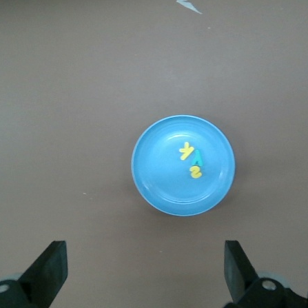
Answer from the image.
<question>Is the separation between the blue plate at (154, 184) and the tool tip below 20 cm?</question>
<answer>no</answer>
